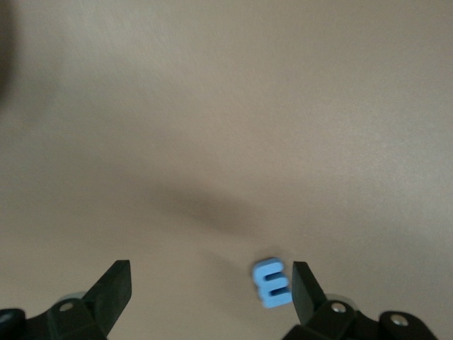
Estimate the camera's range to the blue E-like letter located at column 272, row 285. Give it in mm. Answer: Estimated at 213 mm.
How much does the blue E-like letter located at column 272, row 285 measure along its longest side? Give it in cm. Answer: That's around 3.8 cm.
